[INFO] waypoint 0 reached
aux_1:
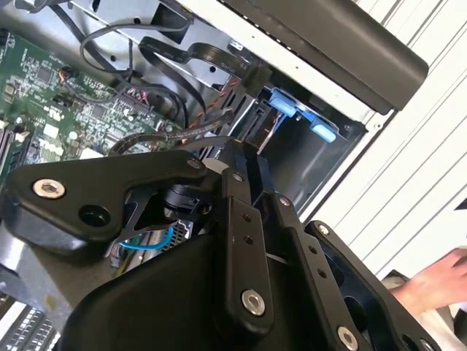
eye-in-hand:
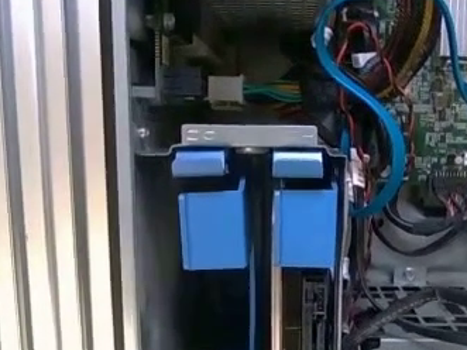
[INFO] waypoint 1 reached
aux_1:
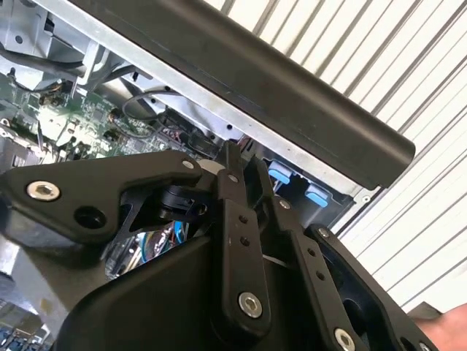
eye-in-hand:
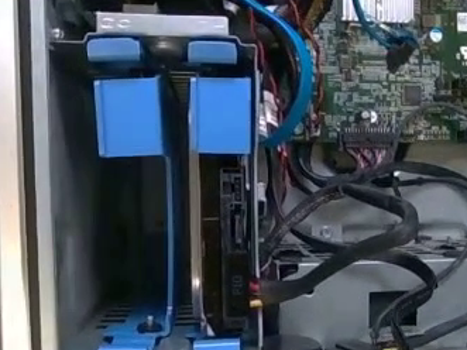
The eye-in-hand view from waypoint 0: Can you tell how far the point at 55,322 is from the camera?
357 mm.
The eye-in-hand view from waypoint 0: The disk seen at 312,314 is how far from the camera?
191 mm.
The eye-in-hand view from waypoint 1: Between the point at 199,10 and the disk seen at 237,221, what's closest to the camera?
The disk seen at 237,221.
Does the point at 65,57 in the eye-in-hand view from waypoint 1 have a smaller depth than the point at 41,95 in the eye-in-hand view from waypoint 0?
Yes.
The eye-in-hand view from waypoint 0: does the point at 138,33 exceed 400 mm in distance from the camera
No.
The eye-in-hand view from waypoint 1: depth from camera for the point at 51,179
188 mm.
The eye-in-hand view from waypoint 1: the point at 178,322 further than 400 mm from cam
No.
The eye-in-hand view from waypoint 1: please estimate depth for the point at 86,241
244 mm.
